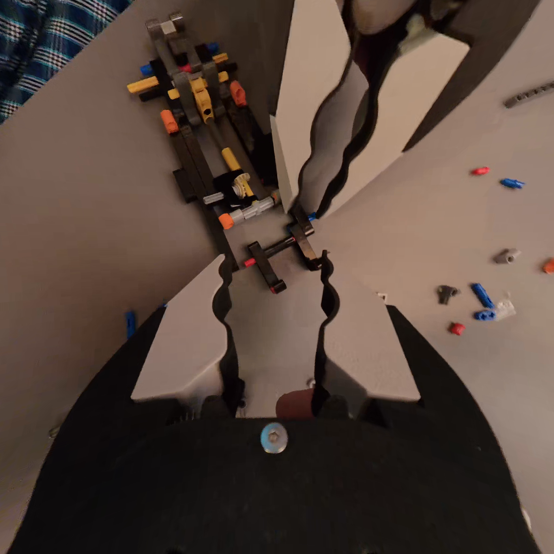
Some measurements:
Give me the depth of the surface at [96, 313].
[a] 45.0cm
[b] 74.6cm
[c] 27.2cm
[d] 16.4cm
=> [d]
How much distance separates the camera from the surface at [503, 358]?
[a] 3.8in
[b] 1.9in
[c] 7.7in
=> [c]
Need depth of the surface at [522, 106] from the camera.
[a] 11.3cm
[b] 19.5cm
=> [b]
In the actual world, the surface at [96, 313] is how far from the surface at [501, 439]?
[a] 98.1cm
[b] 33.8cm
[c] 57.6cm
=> [b]
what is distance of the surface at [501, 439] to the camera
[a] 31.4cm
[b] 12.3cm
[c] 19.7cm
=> [c]
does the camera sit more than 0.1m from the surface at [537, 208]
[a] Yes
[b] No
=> [a]
